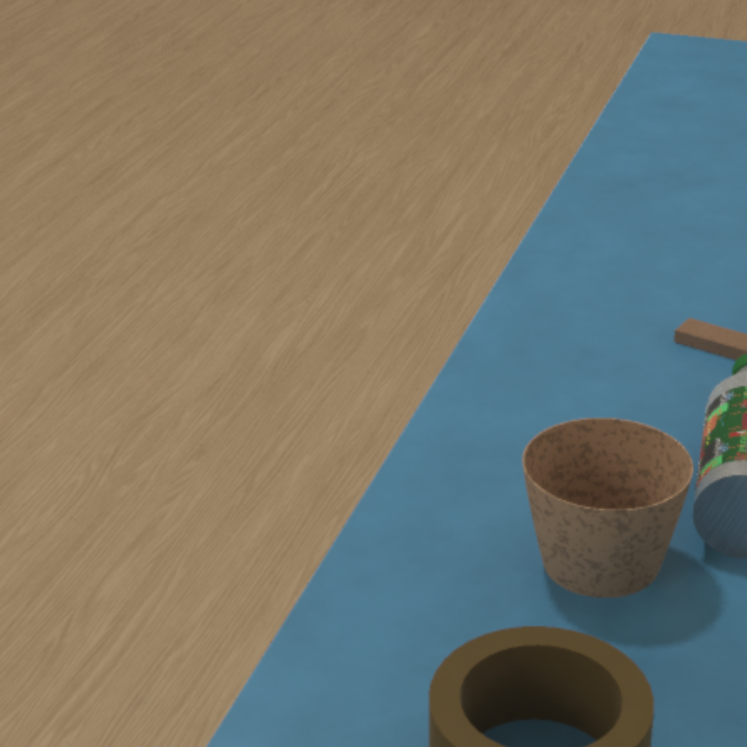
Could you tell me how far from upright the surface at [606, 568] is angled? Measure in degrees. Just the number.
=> 12
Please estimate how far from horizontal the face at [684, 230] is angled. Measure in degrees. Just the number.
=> 0
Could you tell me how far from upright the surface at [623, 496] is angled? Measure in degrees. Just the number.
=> 12
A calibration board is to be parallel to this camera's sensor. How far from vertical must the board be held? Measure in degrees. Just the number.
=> 30
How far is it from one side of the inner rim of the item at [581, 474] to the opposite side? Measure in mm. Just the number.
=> 91
